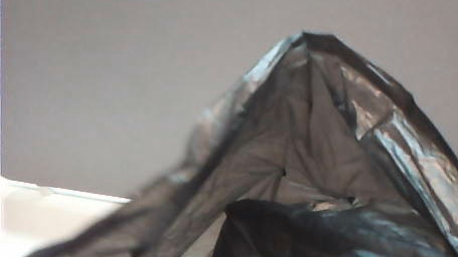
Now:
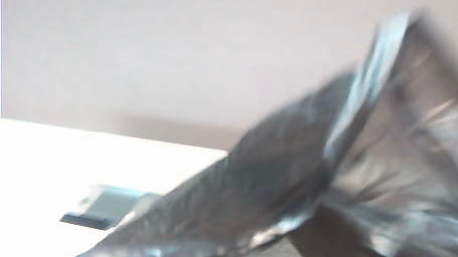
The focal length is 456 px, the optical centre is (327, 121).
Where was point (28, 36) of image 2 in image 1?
[122, 115]
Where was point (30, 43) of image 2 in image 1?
[124, 121]
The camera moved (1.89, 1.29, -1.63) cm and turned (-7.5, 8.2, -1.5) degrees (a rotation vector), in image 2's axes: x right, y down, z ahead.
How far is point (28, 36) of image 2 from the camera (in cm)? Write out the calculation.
Same point in image 1: (122, 115)
Lens distortion: small
Corrected for the turn = (122, 115) rotated by (7.5, -8.2, 1.5) degrees = (35, 45)
Shift in y = 45 − 36 = 9 px, too small to triangulate
Depth ≈ 55.5 cm
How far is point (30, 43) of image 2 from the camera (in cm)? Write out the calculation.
Same point in image 1: (124, 121)
Lens distortion: small
Corrected for the turn = (124, 121) rotated by (7.5, -8.2, 1.5) degrees = (38, 52)
Shift in y = 52 − 43 = 9 px, too small to triangulate
Depth ≈ 56.2 cm
